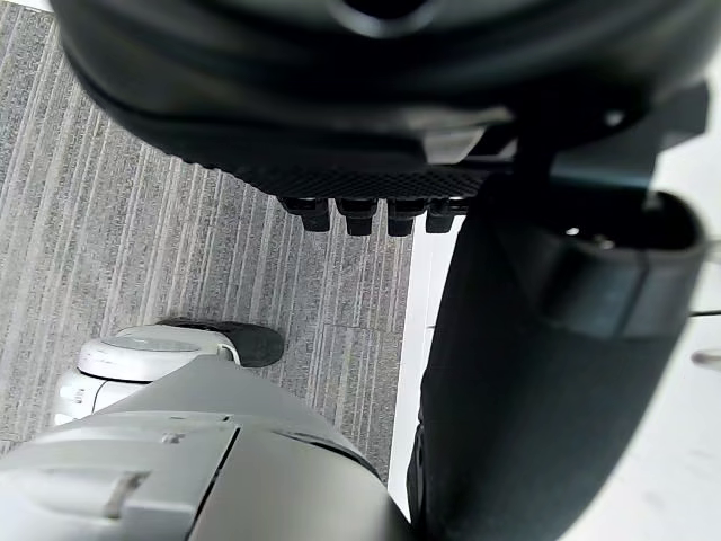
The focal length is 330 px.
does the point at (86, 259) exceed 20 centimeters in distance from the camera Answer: yes
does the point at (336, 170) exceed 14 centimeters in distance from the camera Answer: no
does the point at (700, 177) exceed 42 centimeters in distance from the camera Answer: no
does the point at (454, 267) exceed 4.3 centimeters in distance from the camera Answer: yes
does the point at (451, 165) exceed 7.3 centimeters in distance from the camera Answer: no
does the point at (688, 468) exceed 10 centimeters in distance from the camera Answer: yes
